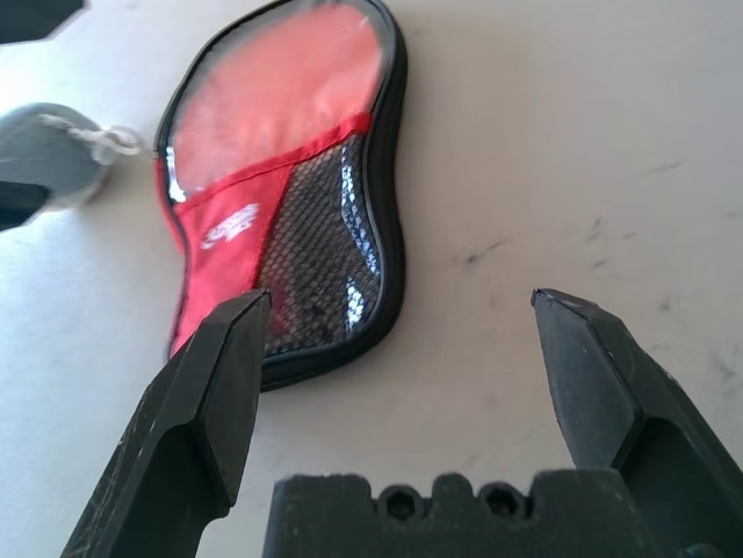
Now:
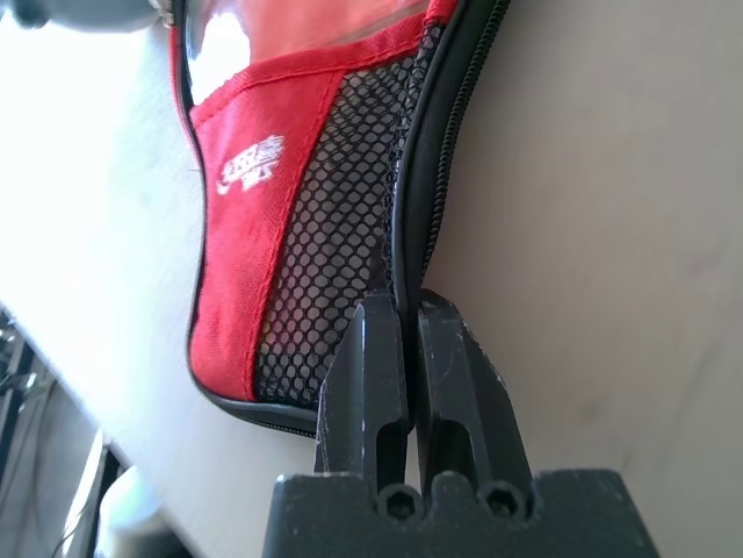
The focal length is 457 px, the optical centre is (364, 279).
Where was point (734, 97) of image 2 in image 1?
[495, 352]
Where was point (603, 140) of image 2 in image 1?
[425, 368]
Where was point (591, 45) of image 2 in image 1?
[420, 301]
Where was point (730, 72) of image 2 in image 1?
[493, 336]
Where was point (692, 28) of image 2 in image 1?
[474, 304]
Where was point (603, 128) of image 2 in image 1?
[425, 360]
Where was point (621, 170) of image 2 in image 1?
[436, 391]
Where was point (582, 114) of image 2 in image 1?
[413, 348]
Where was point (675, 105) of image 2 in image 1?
[465, 351]
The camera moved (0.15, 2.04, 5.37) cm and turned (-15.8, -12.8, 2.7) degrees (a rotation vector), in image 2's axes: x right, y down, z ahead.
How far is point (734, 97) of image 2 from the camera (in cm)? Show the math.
Same point in image 1: (495, 352)
Lens distortion: small
Without the rotation = (495, 352) rotated by (15.8, 12.8, -2.7) degrees = (615, 216)
Shift in x = 615 - 734 = -119 px
Pixels from centre = 615 - 364 = 251 px
Depth = (focal length * move right - pixels from centre * move ahead) / shift = (457 * 0.15 - 251 * 5.37) / (-119) = (68.55 - 1347.87) / (-119) = -1279.32 / (-119) = 10.8 cm
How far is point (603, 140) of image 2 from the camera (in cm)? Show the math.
Same point in image 1: (425, 368)
Lens distortion: small
Without the rotation = (425, 368) rotated by (15.8, 12.8, -2.7) degrees = (534, 236)
Shift in y = 236 - 140 = 96 px
Pixels from centre = 236 - 279 = -43 px
Depth = (focal length * move down - pixels from centre * move ahead) / shift = (457 * 2.04 - (-43) * 5.37) / 96 = (932.28 - (-230.91)) / 96 = 1163.19 / 96 = 12.1 cm
